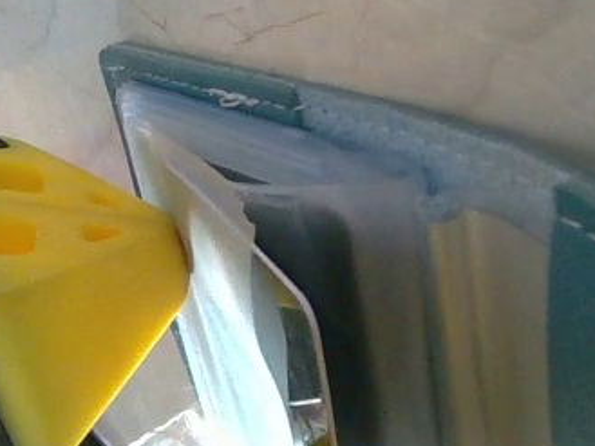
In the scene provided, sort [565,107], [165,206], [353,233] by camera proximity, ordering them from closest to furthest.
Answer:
[565,107], [353,233], [165,206]

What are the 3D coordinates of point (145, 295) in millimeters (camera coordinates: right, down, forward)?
(-24, 11, 112)

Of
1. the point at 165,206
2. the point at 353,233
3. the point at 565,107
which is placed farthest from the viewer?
the point at 165,206

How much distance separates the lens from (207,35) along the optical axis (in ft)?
0.350

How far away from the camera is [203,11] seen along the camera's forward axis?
0.104 metres

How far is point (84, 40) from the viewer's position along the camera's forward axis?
5.72 inches

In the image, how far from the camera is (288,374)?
3.83 inches

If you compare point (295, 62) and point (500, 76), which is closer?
point (500, 76)

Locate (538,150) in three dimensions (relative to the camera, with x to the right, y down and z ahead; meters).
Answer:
(0.023, -0.007, 0.067)

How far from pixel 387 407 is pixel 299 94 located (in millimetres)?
44

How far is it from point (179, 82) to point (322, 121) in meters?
0.034

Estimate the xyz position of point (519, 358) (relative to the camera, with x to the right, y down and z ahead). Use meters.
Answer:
(0.024, 0.015, 0.077)

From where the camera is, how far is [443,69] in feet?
0.238

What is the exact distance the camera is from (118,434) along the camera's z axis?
31.2 centimetres

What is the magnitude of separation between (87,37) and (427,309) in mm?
95

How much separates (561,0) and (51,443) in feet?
0.288

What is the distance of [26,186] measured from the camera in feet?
0.397

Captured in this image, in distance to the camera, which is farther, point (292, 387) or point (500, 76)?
point (292, 387)

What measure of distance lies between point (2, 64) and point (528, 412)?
0.573 ft

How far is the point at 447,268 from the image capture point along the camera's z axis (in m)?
0.080

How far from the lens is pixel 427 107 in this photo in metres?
0.077

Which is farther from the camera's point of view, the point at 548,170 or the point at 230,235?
the point at 230,235
